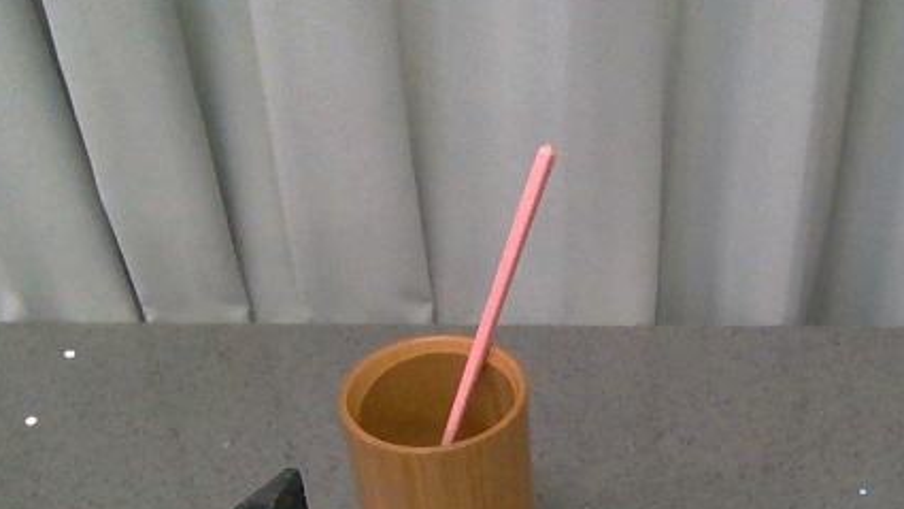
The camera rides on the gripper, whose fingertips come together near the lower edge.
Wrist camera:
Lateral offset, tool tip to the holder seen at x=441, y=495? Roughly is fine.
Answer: 6 centimetres left
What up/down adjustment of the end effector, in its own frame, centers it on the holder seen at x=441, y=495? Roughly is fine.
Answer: 17 centimetres down
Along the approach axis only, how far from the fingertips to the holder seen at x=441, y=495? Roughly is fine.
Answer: 18 centimetres
